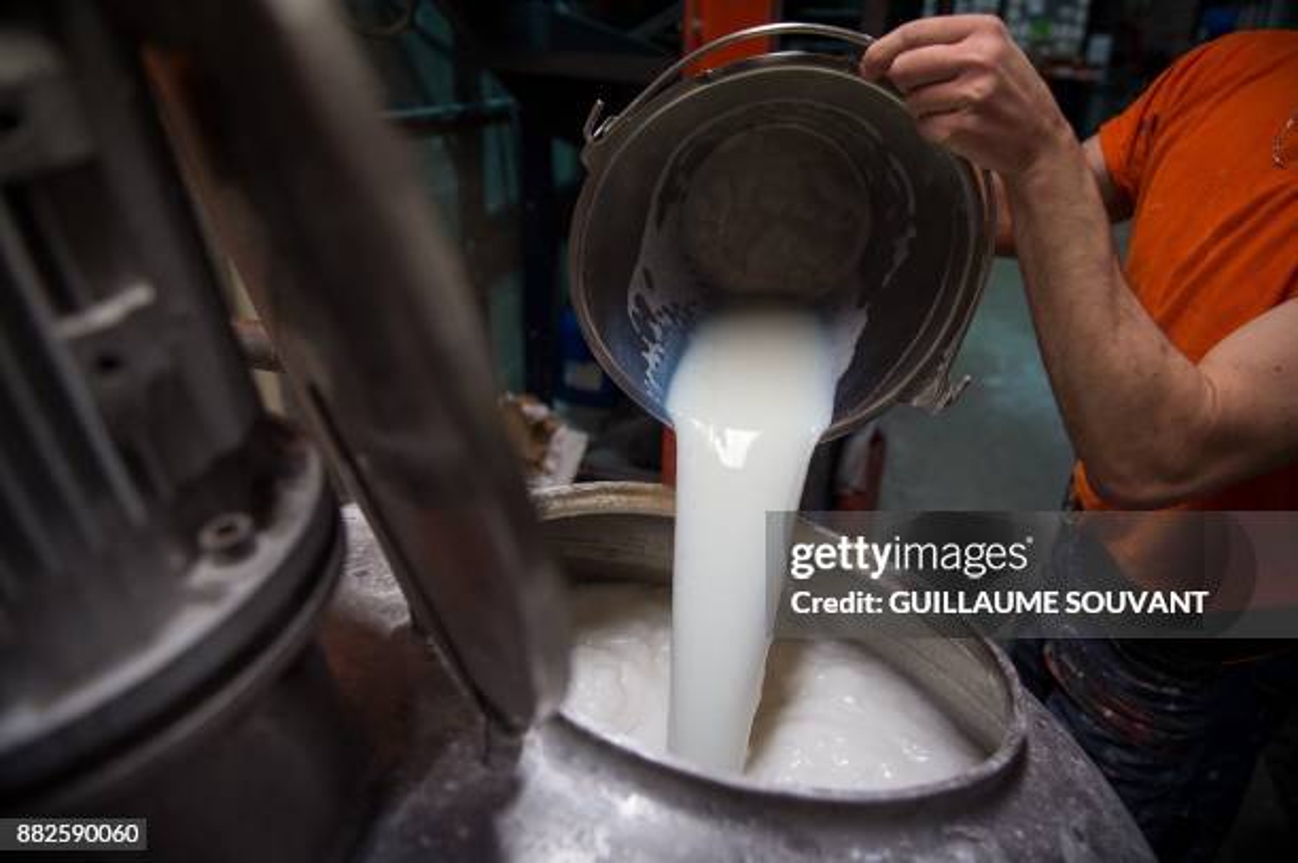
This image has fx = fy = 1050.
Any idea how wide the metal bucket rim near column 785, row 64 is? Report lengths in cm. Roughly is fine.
I'd say 28 centimeters.
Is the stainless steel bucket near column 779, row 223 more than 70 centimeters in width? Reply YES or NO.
NO
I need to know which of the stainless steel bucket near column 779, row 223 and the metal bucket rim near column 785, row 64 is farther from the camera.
Probably the stainless steel bucket.
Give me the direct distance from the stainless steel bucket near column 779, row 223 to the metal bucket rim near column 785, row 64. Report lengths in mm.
roughly 203 millimeters
